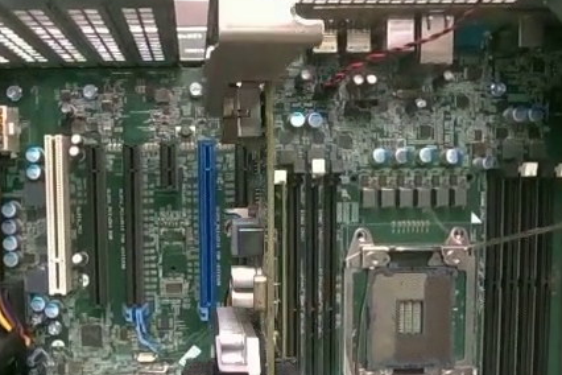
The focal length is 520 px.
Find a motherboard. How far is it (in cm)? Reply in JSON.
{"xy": [414, 202], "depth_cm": 29.0}
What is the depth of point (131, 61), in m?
0.27
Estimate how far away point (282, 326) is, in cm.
29.3
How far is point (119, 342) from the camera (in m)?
0.29
